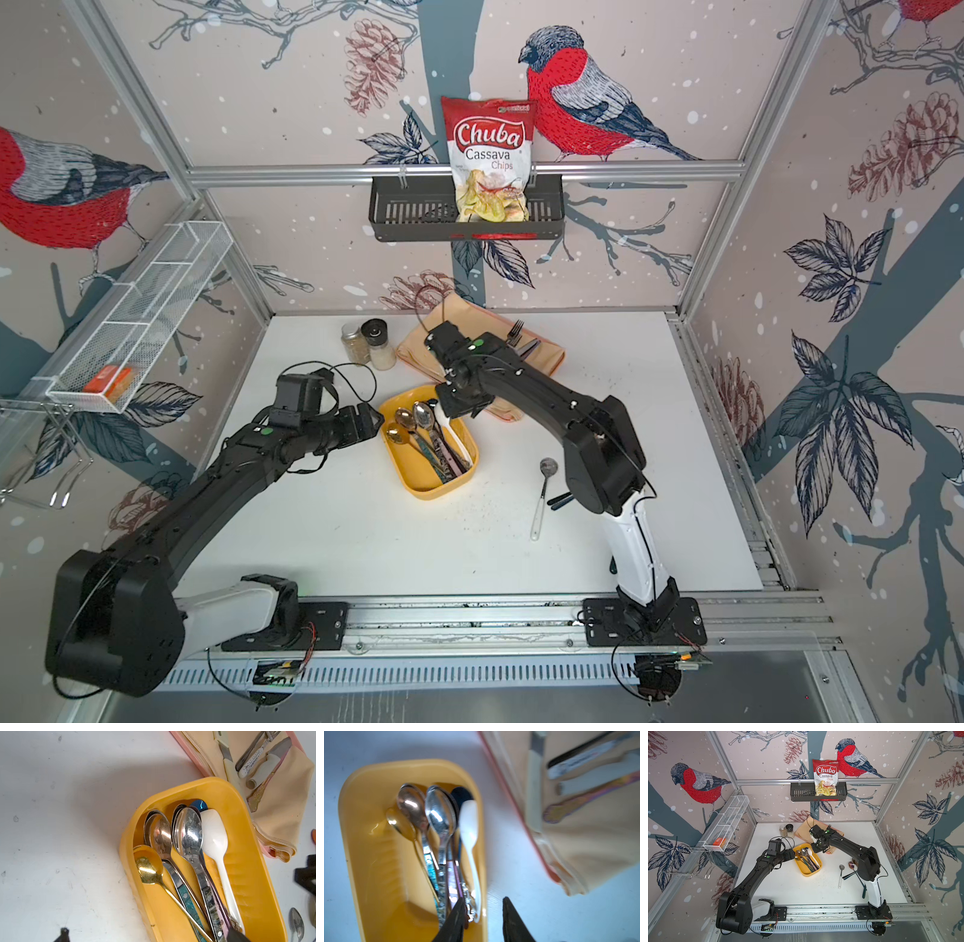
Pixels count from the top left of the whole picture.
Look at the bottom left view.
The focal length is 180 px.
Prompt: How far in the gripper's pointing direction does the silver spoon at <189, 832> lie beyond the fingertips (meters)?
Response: ~0.141 meters.

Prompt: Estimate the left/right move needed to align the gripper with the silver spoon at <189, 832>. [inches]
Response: 2.0 inches right.

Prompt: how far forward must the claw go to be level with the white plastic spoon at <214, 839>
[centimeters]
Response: ~15.4 centimeters.

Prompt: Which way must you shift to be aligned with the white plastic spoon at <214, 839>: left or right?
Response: Right.

